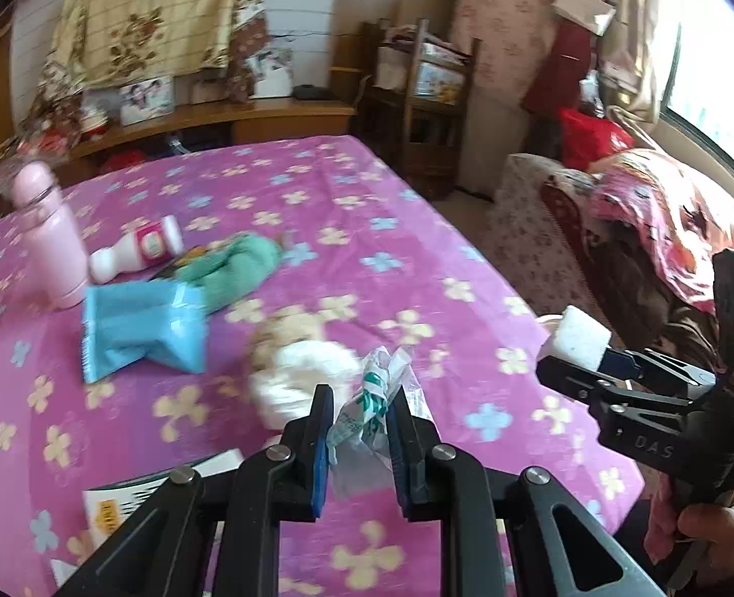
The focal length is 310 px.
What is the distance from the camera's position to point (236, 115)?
108.2 centimetres

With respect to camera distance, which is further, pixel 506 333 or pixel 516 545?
pixel 506 333

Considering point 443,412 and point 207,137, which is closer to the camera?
point 443,412

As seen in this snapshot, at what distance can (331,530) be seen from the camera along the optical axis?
0.535 ft

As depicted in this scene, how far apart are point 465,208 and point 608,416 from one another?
1.62m

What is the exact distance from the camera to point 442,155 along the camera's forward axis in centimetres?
141.8

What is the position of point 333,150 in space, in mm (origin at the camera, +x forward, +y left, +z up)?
(642, 73, 333)

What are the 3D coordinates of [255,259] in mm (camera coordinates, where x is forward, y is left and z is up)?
(282, 105, 38)

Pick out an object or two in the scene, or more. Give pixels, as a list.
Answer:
- crinkly wrapper (375, 408)

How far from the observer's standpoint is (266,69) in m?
1.20

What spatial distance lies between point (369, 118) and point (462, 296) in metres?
1.52

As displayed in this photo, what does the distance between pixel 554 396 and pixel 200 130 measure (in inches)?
62.00

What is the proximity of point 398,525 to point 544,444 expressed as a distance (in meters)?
0.15

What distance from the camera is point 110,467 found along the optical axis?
14.9 cm

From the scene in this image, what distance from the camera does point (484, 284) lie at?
379mm

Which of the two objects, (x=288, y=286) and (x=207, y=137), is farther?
(x=207, y=137)

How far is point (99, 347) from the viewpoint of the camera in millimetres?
195

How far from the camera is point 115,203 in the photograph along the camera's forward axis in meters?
0.39
